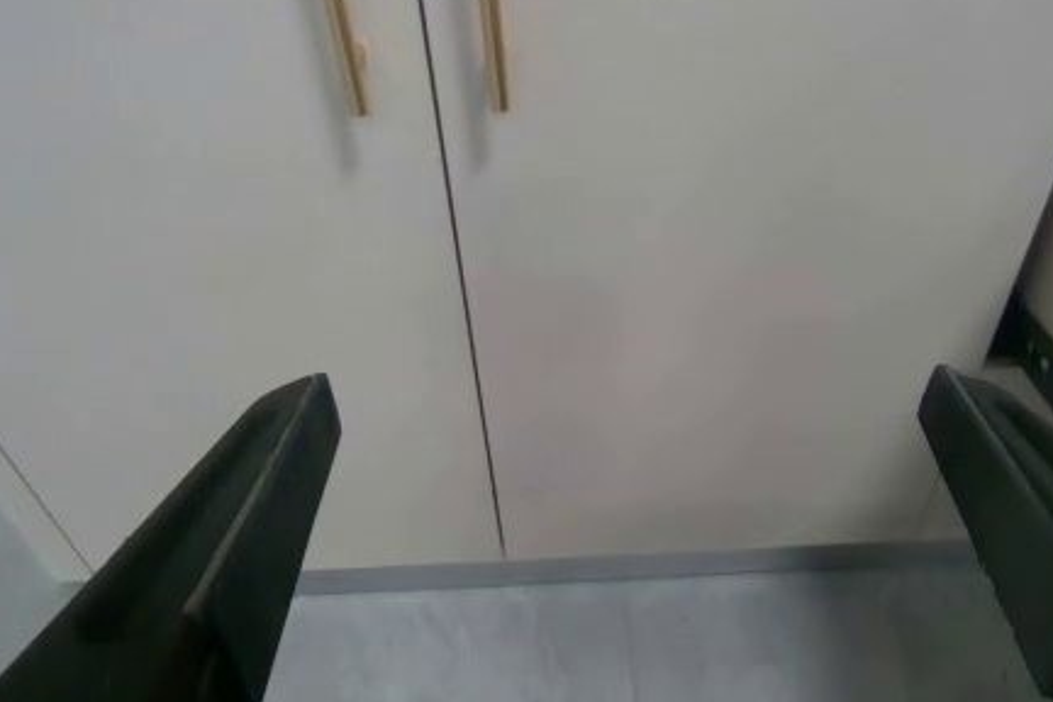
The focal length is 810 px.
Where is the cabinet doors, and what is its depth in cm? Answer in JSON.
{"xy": [725, 252], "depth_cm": 56.0}
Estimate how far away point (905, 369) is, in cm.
64.6
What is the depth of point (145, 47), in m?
0.437
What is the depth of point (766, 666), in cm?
80.3
